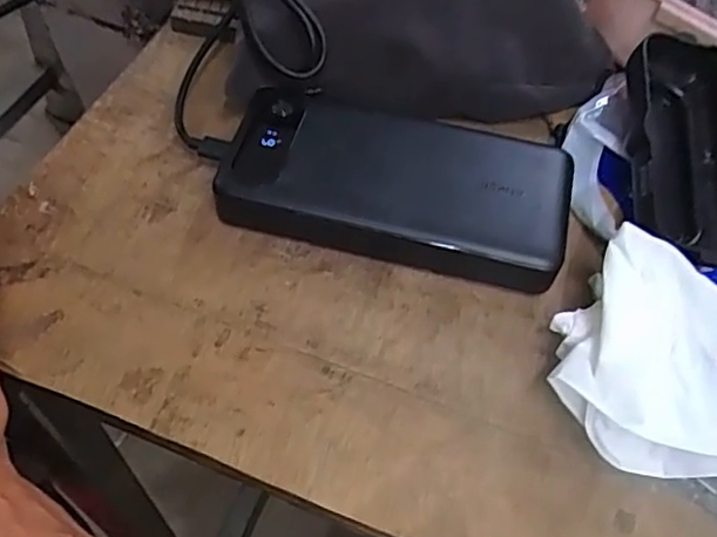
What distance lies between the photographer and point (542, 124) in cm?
36.6

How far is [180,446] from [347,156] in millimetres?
145

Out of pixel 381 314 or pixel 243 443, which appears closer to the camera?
pixel 243 443

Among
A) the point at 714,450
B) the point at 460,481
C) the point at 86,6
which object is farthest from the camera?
the point at 86,6

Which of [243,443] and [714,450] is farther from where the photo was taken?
[243,443]

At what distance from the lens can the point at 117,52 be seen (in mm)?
563

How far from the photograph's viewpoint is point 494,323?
302 mm

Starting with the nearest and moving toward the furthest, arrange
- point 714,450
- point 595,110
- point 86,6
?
point 714,450 → point 595,110 → point 86,6

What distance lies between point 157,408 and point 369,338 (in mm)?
89

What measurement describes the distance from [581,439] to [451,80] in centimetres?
18.2

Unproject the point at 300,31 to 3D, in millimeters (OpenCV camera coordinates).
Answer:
(-26, -107, 315)

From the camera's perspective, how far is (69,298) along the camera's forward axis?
0.973 feet

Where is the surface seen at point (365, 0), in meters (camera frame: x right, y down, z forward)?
(0.003, -0.128, 0.334)

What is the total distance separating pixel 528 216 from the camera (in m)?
0.307

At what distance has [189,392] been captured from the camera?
276 mm

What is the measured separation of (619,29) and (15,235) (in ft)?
1.046

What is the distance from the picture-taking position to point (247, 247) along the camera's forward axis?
1.038 feet

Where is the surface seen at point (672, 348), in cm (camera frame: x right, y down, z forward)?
(11.9, 3.0, 26.5)

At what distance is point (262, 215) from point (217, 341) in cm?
6.0

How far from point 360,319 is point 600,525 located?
122mm

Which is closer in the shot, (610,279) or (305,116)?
(610,279)

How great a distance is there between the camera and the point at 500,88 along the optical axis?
0.353m

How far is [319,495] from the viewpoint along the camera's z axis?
0.847ft
